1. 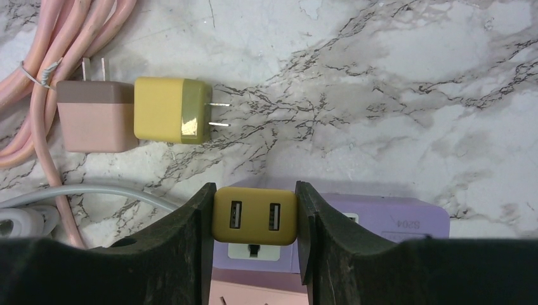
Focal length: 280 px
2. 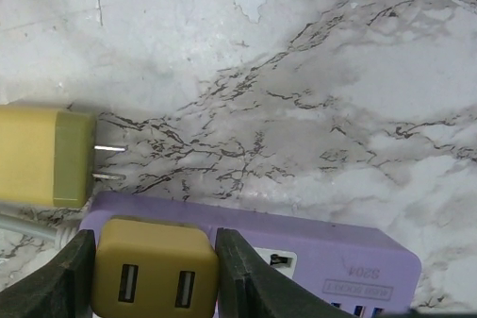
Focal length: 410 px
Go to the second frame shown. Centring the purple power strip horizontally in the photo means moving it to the left.
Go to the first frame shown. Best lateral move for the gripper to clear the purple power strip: left.
